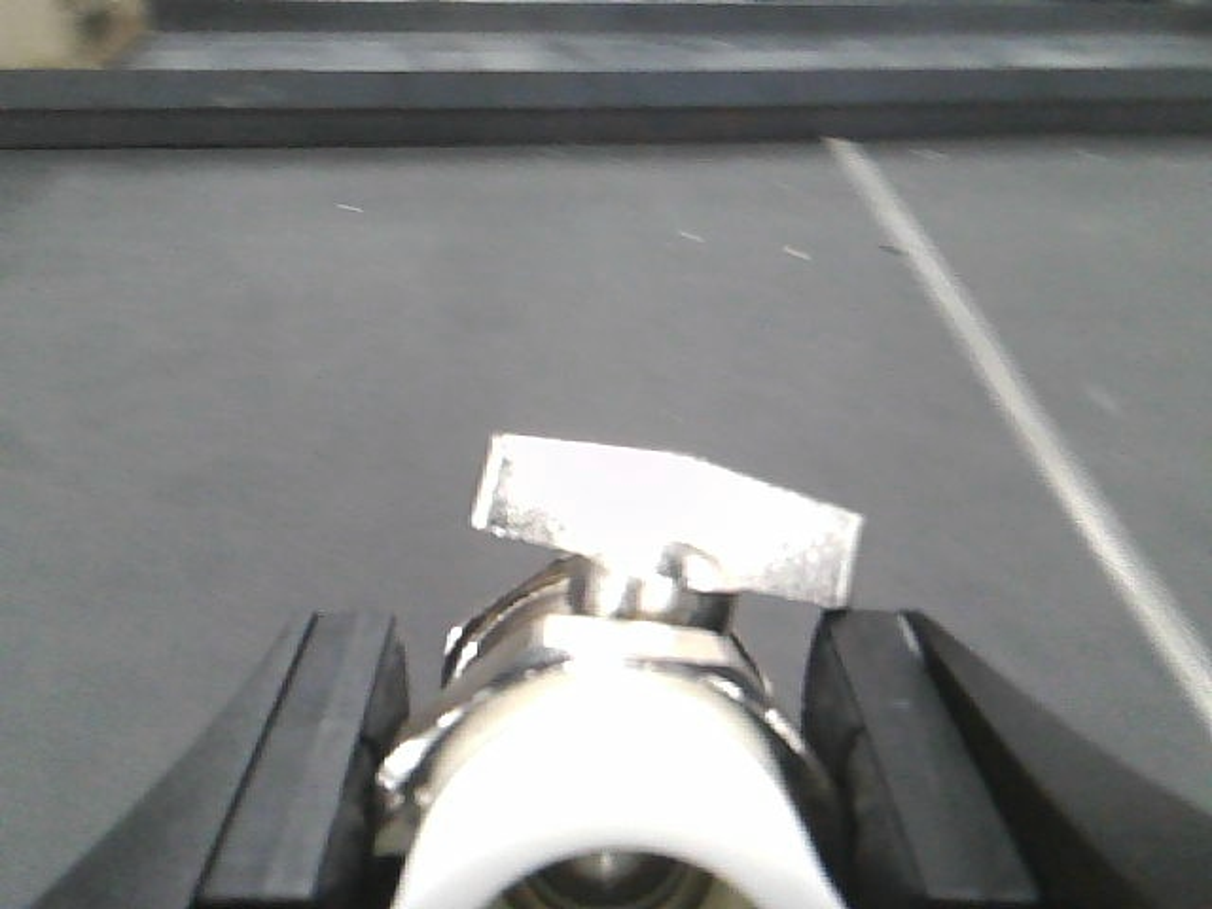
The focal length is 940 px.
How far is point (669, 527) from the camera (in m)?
0.103
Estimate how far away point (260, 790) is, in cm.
8.0
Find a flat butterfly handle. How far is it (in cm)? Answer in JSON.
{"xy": [661, 516], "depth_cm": 10.4}
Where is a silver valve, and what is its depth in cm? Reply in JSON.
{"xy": [616, 758], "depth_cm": 7.9}
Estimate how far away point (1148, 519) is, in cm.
61.9
